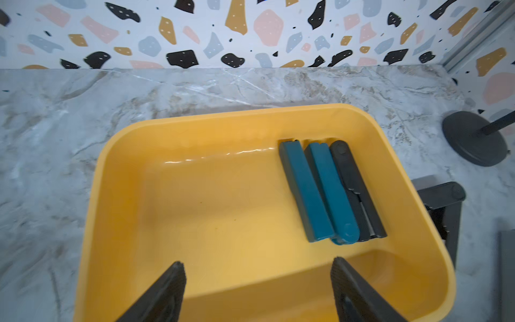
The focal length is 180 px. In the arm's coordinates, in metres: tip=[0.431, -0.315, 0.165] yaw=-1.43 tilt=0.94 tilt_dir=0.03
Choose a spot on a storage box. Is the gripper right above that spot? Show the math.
Storage box: at (223, 120)
Going straight down, the gripper lands at: (238, 267)
Error right in the image ≈ -0.029 m
Error up in the image ≈ 0.153 m
Image right, in the arm's axes = (cos(yaw), sin(yaw)) = (cos(-1.43), sin(-1.43)) = (0.140, -0.990)
Image up, in the arm's axes = (-sin(yaw), cos(yaw)) = (0.990, 0.140)
Move = error right * image right + error up * image up = -0.029 * (0.140, -0.990) + 0.153 * (0.990, 0.140) = (0.147, 0.050) m
Target = tip + move = (0.431, -0.315) + (0.147, 0.050) = (0.578, -0.265) m
Length of the move = sqrt(0.147^2 + 0.050^2) = 0.155 m
Lined up (within 0.02 m)? 0.155 >= 0.02, so no
